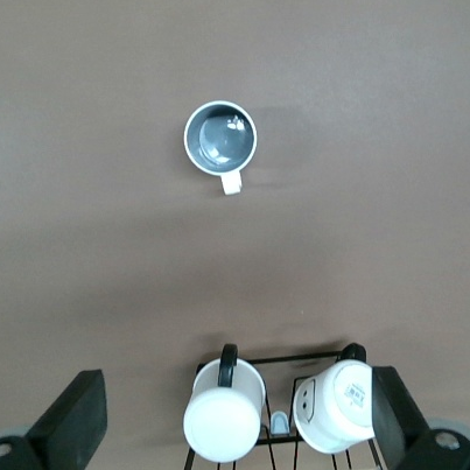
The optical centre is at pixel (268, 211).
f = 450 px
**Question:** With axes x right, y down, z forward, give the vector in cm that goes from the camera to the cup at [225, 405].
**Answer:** (-4.8, 21.3, 49.6)

